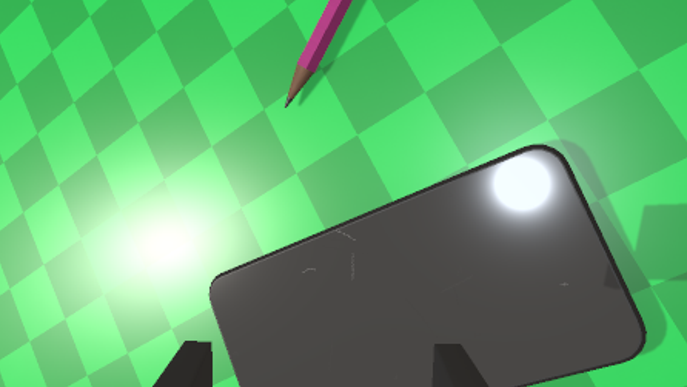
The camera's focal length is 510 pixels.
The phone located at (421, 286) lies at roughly 18.5 centimetres from the camera.
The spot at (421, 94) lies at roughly 18.8 centimetres from the camera.
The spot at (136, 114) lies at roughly 24.0 centimetres from the camera.
